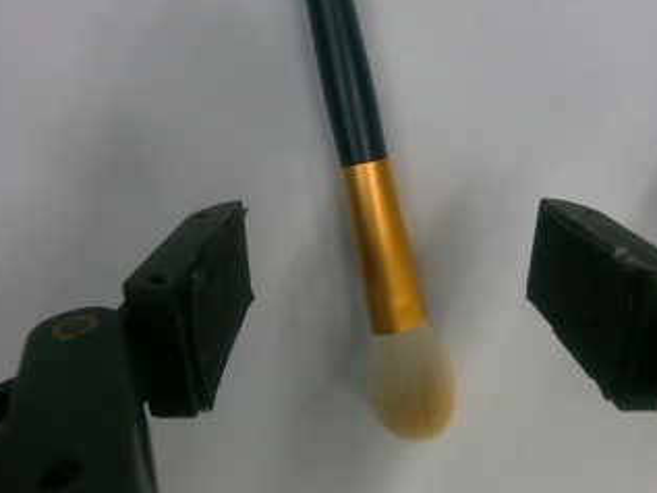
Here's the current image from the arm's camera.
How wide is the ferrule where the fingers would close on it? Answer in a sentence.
The ferrule is roughly 14 millimetres across.
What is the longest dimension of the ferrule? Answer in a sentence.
Taking its longest dimension, the ferrule measures about 45 millimetres.
